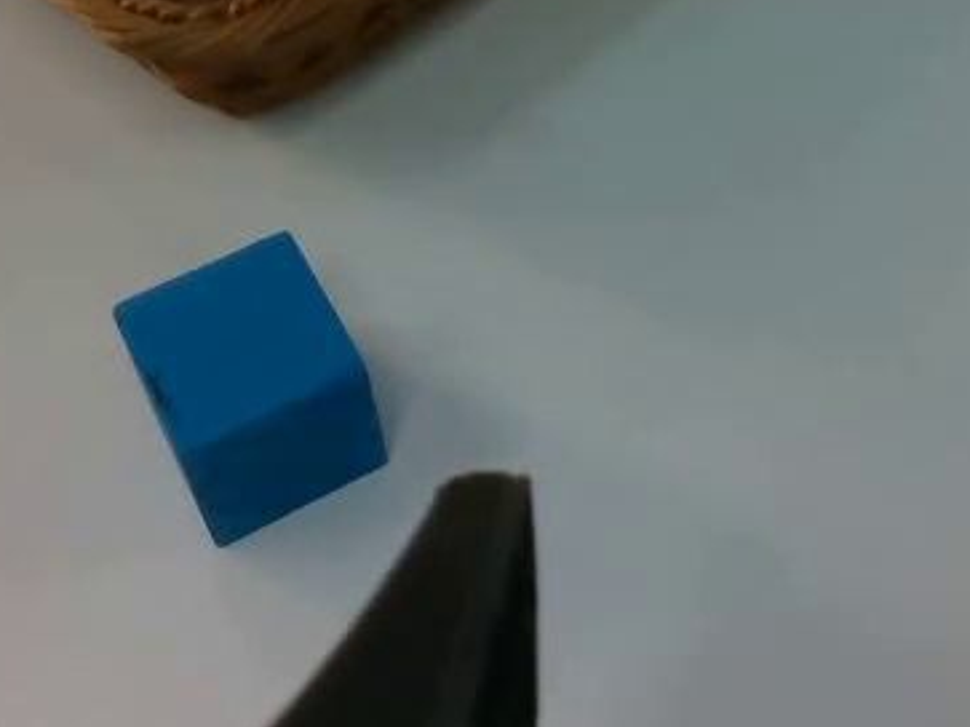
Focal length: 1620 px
What width must the gripper clear to close on the blue cube?
(A) 4.8 centimeters (B) 2.3 centimeters (C) 10.1 centimeters (D) 1.1 centimeters
Answer:
(A) 4.8 centimeters
What depth would a depth sensor at the camera report for the blue cube?
(A) 21.1 centimeters (B) 40.3 centimeters
Answer:
(B) 40.3 centimeters
